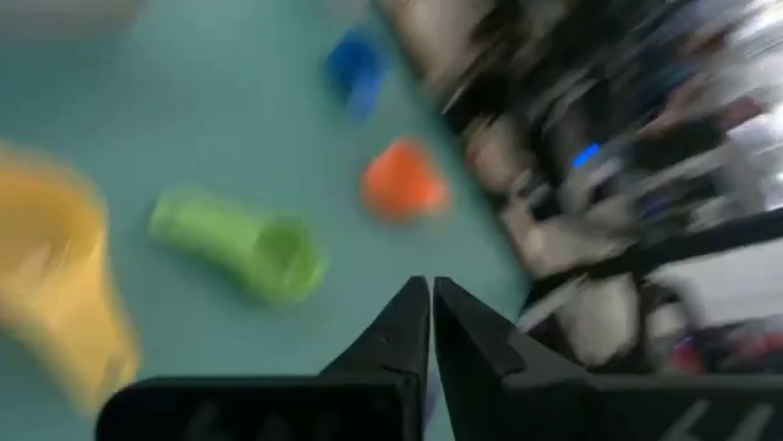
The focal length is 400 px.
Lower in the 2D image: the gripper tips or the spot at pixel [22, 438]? the spot at pixel [22, 438]
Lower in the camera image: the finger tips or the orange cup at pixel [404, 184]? the finger tips
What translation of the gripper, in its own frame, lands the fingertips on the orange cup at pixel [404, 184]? 0.001 m to the left, then 0.059 m down, then 0.355 m forward
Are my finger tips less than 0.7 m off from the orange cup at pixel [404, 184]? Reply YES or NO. YES
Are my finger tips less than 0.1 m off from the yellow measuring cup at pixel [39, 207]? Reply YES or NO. NO
